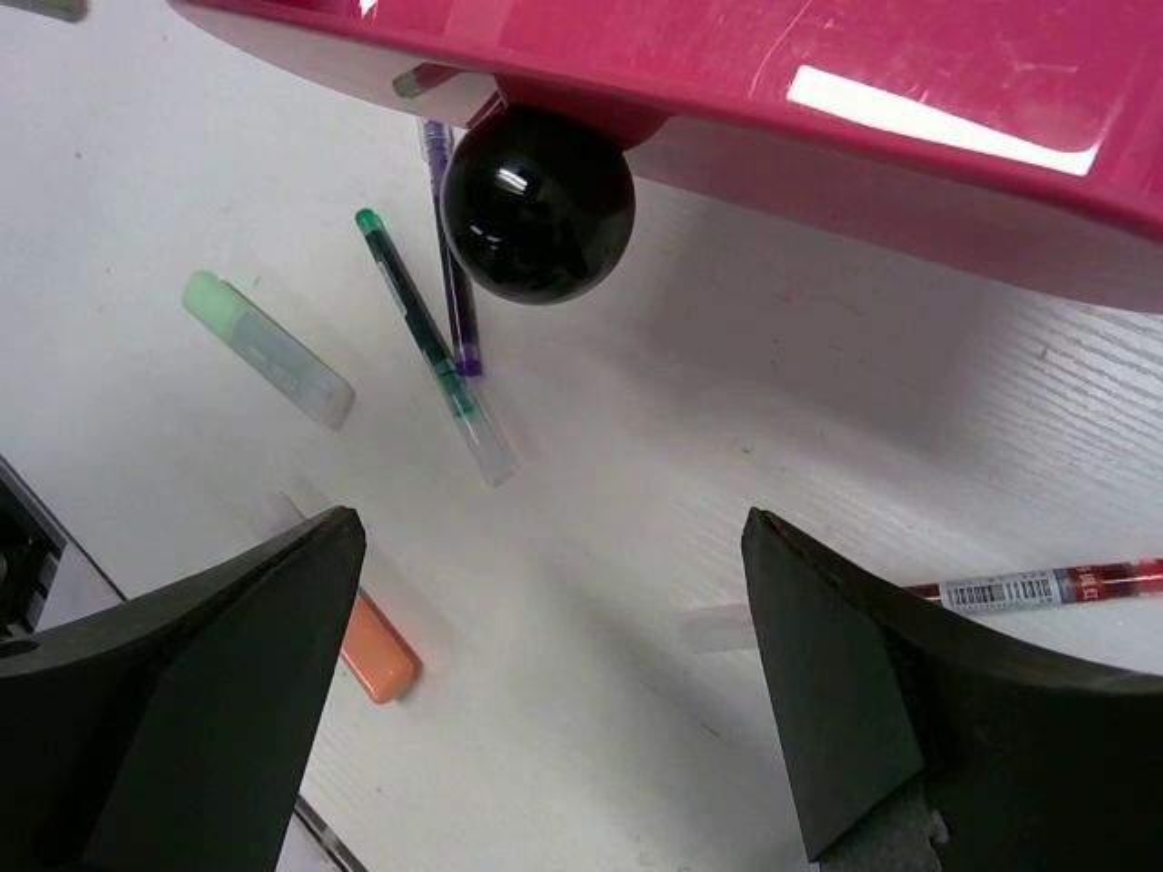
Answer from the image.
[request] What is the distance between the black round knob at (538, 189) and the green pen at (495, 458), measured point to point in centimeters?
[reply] The estimated distance from the green pen at (495, 458) to the black round knob at (538, 189) is 18.9 cm.
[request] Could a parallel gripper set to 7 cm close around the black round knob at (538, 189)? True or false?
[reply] True.
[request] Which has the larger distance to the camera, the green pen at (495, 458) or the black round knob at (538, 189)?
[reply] Comparing how far the green pen at (495, 458) and the black round knob at (538, 189) are from the camera, the farther is the green pen.
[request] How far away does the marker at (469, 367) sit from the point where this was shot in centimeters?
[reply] The camera is separated from the marker at (469, 367) by 29.2 cm.
